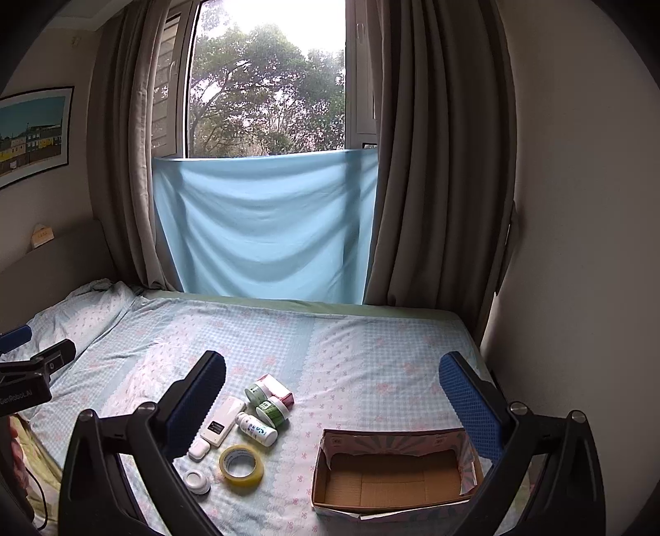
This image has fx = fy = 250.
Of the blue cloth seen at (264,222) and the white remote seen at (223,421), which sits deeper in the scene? the blue cloth
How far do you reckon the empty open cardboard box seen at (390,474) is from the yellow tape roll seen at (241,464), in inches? 13.0 in
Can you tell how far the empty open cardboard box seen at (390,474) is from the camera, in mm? 419 mm
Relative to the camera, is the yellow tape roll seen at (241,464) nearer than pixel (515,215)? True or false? true
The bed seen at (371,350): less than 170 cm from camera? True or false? true
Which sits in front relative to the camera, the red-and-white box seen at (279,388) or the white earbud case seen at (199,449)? the white earbud case
